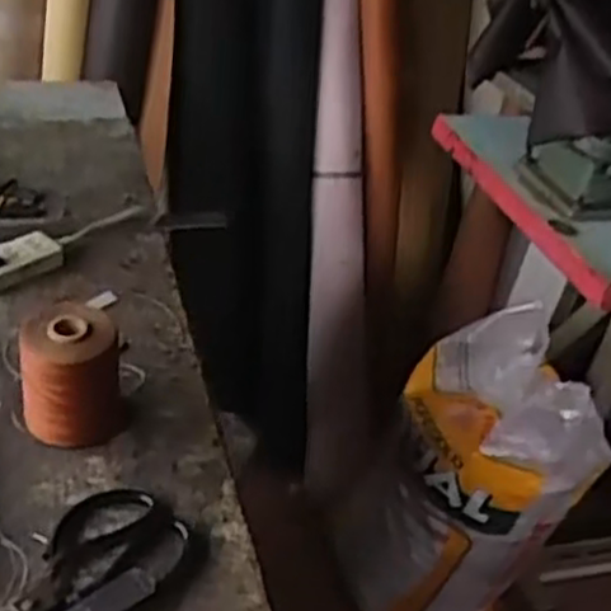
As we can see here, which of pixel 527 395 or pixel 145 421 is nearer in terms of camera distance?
pixel 145 421

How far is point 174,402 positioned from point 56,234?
30.3cm

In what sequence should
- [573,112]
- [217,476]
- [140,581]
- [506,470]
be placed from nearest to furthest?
[140,581] → [217,476] → [573,112] → [506,470]

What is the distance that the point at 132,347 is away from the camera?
3.048 ft

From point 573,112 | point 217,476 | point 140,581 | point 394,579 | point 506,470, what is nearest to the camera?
point 140,581

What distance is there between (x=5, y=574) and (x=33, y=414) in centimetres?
14.5

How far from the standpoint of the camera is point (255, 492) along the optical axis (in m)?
2.051

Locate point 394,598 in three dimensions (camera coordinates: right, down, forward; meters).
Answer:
(0.151, 0.505, 1.658)

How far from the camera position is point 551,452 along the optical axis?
1398 millimetres

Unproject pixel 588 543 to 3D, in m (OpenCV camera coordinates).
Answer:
(0.575, 0.486, 2.013)

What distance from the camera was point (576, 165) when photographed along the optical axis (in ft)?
4.918

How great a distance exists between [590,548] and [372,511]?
0.691 metres

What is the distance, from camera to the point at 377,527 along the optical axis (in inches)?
60.96

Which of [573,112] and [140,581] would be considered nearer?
[140,581]

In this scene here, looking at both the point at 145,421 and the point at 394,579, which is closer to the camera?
the point at 145,421

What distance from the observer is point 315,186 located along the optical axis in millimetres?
1922

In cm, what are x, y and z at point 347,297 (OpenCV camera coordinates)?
(9.4, -1.7, 220.7)

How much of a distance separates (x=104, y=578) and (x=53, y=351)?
18.8 centimetres

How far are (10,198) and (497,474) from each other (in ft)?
2.607

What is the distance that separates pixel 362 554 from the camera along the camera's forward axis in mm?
1585

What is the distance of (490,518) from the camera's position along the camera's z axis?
1494mm

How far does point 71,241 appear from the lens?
1.056 metres

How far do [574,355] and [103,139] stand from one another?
0.883 m
